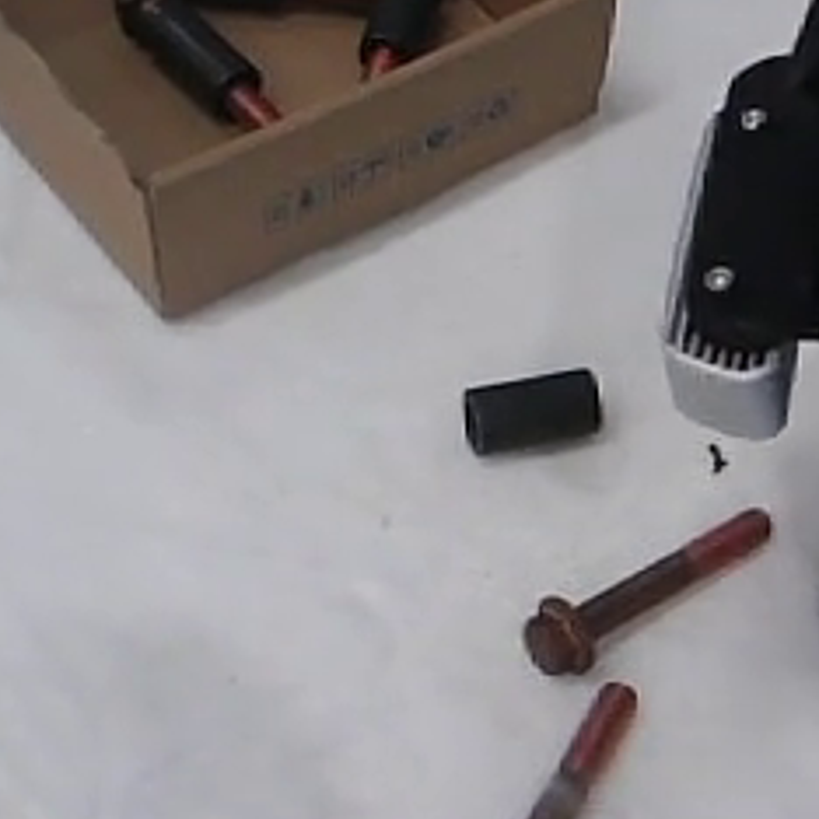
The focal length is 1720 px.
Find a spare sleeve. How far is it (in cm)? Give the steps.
Location: (530, 414)
Endpoints: (467, 427), (598, 403)
Span in pixels = √((598 - 467)² + (427 - 403)²) = 133 px
True span ≈ 3.4 cm
Depth = focal length × true span / span in pixels = 1720 × 3.4 / 133 = 44.0 cm
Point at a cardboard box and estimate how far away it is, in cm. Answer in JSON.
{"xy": [383, 138], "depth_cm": 45.5}
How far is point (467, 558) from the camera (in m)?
0.427
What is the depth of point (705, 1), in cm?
54.9
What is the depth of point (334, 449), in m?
0.440
